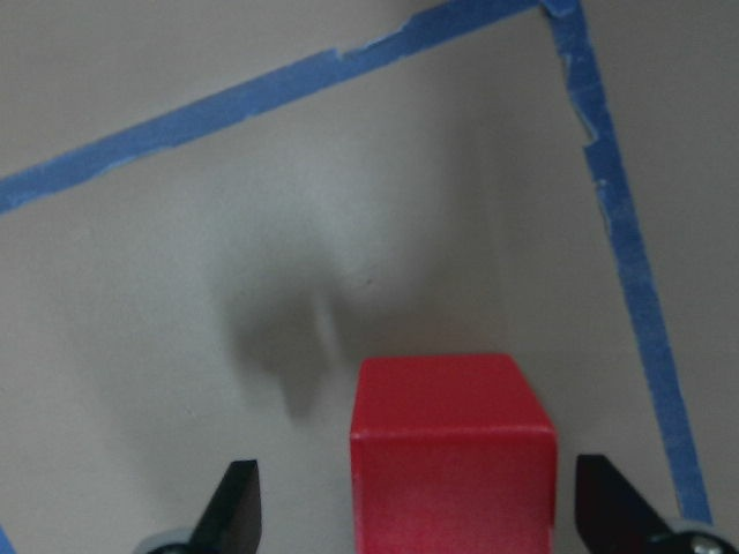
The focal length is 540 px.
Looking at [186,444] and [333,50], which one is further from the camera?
[186,444]

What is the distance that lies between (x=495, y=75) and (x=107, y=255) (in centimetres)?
13.0

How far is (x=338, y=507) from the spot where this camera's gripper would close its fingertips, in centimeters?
4.2

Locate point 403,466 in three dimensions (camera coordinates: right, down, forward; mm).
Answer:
(7, 44, 125)

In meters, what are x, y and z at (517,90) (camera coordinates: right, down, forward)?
(0.042, -0.054, 0.154)

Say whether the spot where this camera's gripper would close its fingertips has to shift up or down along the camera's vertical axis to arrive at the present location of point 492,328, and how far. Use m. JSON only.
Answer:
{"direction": "up", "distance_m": 0.042}

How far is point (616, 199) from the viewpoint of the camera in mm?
160

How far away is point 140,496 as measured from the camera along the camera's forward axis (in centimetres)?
18.8

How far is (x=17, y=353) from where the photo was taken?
0.18m

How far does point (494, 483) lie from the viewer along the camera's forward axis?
0.411ft

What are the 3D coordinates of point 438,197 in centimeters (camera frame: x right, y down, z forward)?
(2.0, -2.5, 16.2)

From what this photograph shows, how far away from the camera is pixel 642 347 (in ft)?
0.56

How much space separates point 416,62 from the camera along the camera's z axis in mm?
153

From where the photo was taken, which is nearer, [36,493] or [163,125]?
[163,125]

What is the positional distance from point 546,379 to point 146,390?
0.434ft

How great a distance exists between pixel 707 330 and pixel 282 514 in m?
0.14

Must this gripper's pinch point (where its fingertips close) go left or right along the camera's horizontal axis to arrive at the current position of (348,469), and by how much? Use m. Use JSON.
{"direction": "left", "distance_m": 0.021}

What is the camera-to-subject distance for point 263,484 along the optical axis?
18.3 cm

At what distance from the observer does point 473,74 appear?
15.3 centimetres

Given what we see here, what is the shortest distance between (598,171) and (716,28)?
4.9cm

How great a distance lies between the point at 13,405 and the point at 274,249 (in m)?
0.11

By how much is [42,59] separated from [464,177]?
0.13 m

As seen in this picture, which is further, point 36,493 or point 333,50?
point 36,493

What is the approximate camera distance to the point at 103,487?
0.19 metres

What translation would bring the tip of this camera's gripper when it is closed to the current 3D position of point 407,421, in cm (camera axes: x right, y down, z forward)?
(-0.4, -2.3, -3.1)
